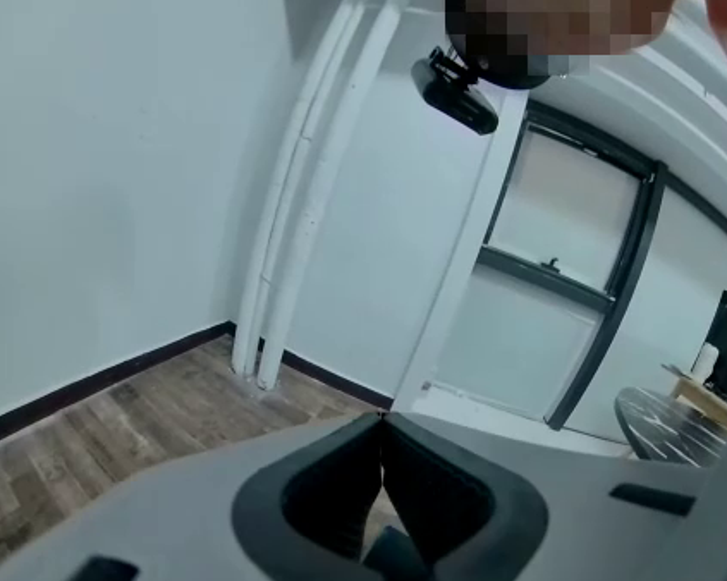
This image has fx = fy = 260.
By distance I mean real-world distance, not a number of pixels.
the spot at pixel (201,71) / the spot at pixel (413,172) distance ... 91.2 centimetres
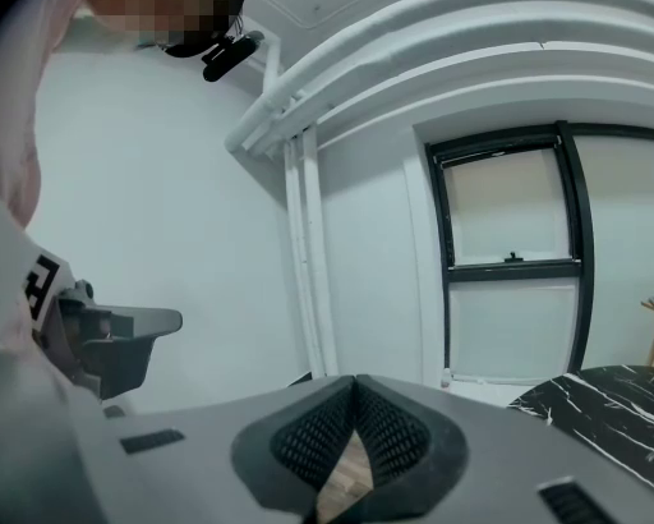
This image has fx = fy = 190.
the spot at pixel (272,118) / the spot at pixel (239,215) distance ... 72.5 centimetres
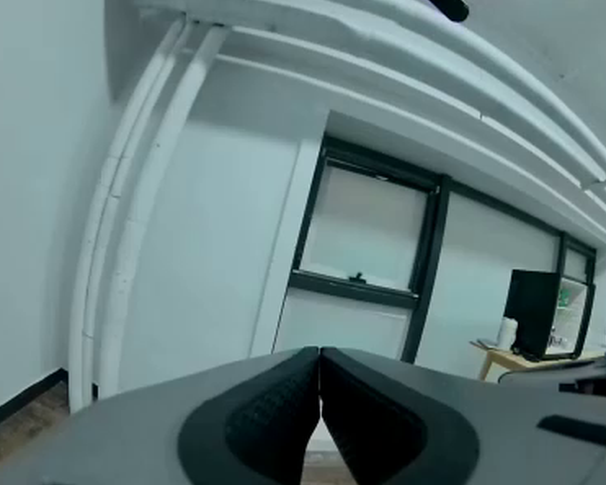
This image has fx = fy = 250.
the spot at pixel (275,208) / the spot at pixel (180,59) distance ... 82.2 centimetres
